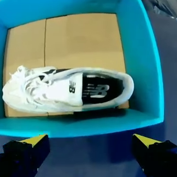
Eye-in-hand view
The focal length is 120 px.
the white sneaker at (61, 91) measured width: 7.0cm
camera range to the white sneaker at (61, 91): 18.7cm
